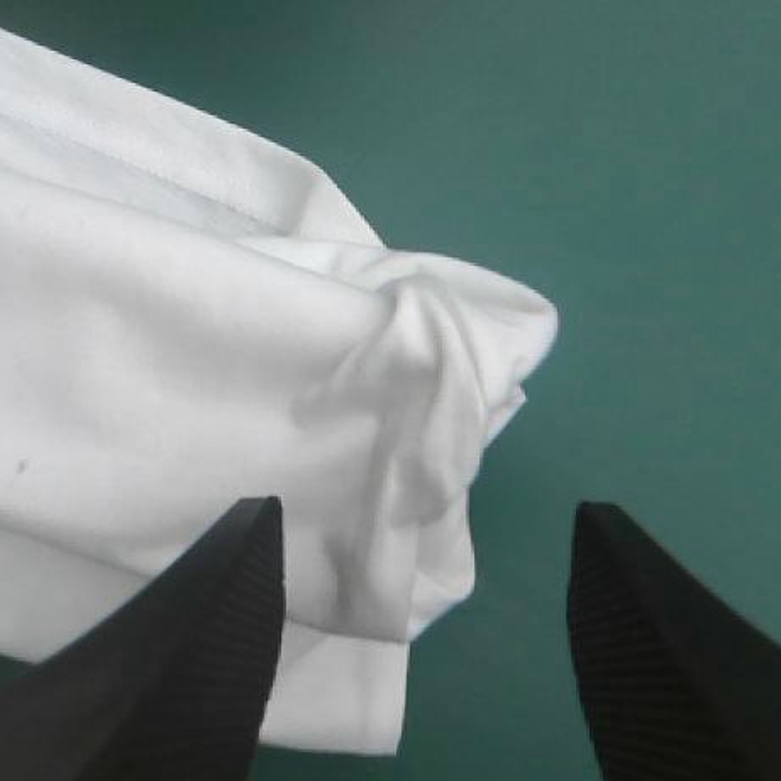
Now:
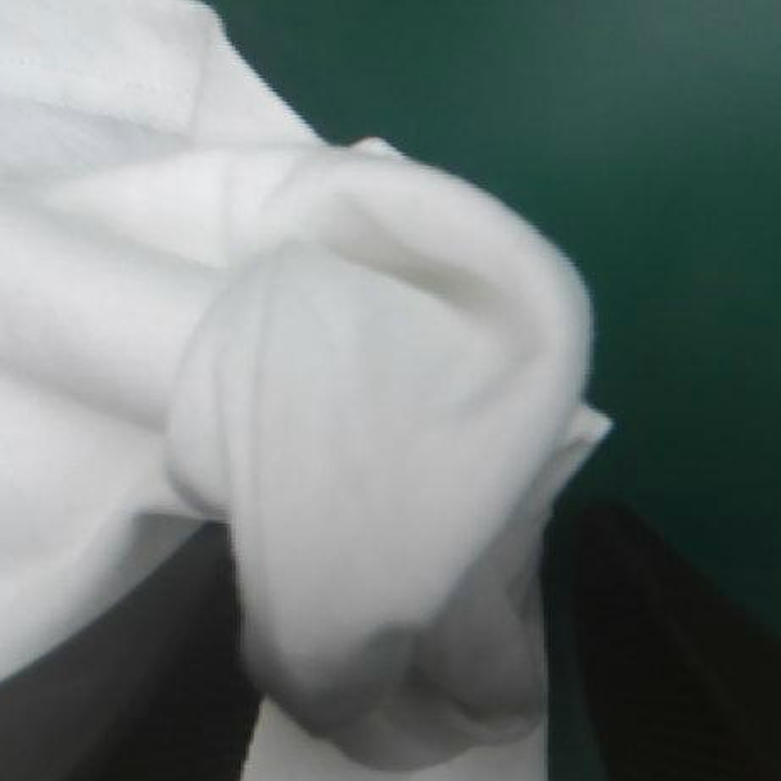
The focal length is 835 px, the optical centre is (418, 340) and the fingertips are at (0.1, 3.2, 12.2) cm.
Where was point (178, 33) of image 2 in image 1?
[273, 163]
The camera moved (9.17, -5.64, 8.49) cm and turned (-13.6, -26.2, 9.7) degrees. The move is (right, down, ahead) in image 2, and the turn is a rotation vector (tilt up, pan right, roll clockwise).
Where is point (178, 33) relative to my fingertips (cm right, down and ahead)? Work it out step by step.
Same point in image 1: (273, 163)
Lens distortion: small
Without the rotation = (273, 163) rotated by (13.6, 26.2, -9.7) degrees = (617, -71)
Shift in x = 617 − 178 = 439 px
Pixels from centre = 617 − 418 = 199 px
Depth = (focal length × move right − pixels from centre × move ahead) / shift = (835 × 9.17 − 199 × 8.49) / 439 = (7656.95 − 1689.51) / 439 = 5967.44 / 439 = 13.6 cm
Right of the camera = (x − centre x) × depth / focal length = (178 − 418) × 13.6 / 835 = -3.9 cm
Down from the camera = (y − centre y) × depth / focal length = (33 − 340) × 13.6 / 835 = -5.0 cm
Offset = (right, down, depth) − fingertips = (-3.9, -5.0, 13.6) − (0.1, 3.2, 12.2) = (-4.0, -8.2, 1.4) cm
Between the fingers? no
